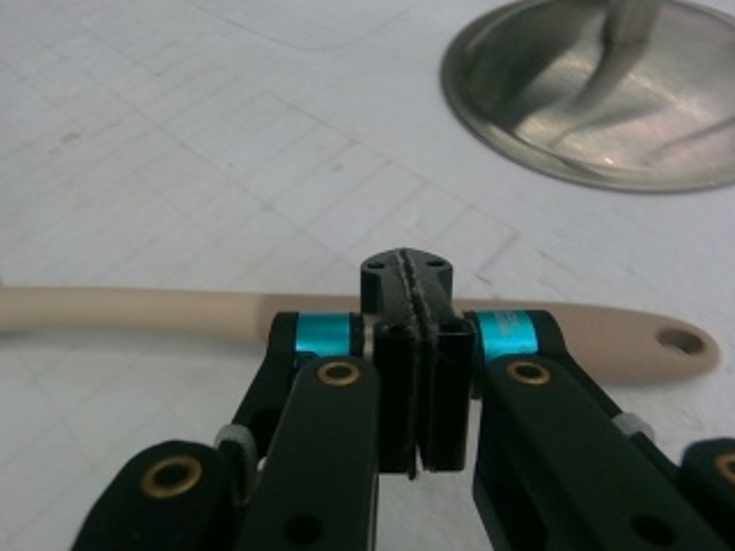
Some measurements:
Which is closer: pixel (731, 331), pixel (166, 122)? Tell me briefly.

Should be pixel (731, 331).

What's the camera's distance to pixel (453, 416)? Answer in a sentence.

It's about 3.0 inches away.

What's the depth to pixel (115, 99)? Answer in a sentence.

It's about 9.3 inches away.

Pixel (217, 242) further away than pixel (260, 65)?

No.

